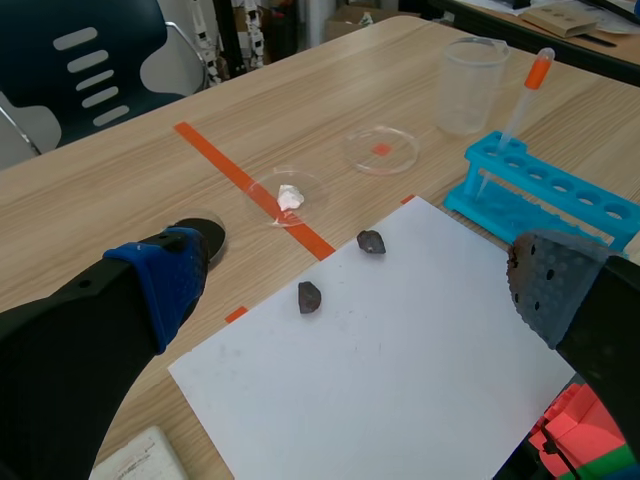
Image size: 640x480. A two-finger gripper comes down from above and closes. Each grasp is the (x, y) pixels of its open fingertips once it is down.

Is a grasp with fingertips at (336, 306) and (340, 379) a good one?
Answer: No

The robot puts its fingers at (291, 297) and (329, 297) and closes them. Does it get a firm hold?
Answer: Yes

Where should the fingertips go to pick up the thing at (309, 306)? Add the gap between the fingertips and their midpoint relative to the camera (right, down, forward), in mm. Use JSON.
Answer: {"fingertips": [[286, 302], [334, 300]], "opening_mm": 41, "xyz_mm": [-11, 46, 338]}

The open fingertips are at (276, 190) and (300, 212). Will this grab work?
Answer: Yes

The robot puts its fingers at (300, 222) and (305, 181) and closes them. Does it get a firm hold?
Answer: No

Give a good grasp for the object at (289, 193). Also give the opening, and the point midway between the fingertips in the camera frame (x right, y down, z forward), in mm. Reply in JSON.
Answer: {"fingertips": [[269, 201], [312, 199]], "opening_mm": 47, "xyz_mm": [-35, -50, 425]}

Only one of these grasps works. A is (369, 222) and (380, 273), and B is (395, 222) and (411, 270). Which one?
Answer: A

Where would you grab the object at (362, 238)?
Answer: [[370, 226], [372, 269]]

